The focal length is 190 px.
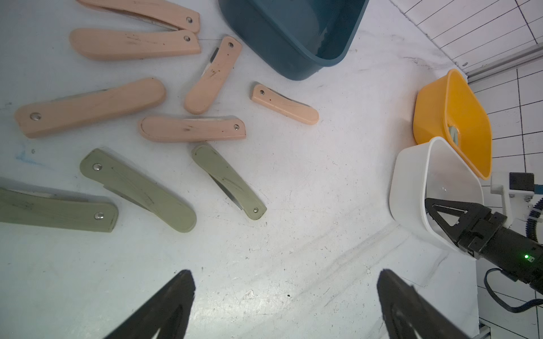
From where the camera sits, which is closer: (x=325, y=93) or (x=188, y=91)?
(x=188, y=91)

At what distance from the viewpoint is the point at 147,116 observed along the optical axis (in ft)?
0.589

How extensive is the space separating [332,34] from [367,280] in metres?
0.367

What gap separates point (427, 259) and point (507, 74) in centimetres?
59.9

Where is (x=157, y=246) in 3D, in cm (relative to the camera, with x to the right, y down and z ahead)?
(-11.5, 6.6, 17.6)

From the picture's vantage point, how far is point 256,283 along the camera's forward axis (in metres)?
0.219

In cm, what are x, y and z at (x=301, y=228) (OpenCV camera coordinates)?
(2.7, 7.3, 25.5)

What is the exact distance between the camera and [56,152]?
14.9 centimetres

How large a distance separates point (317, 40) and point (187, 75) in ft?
0.647

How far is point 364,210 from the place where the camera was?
0.317 meters

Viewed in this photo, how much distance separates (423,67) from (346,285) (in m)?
0.492

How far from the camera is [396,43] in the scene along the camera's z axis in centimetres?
40.5

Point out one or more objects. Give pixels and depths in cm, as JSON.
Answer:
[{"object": "blue box", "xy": [293, 44], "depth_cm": 19.1}, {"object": "worktop", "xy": [293, 205], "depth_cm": 25.2}]

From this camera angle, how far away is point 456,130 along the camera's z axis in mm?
490

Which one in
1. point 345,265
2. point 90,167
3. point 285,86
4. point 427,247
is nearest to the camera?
point 90,167

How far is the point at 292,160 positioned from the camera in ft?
0.839

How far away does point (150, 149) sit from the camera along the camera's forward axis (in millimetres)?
179

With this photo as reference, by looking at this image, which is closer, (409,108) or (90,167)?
(90,167)
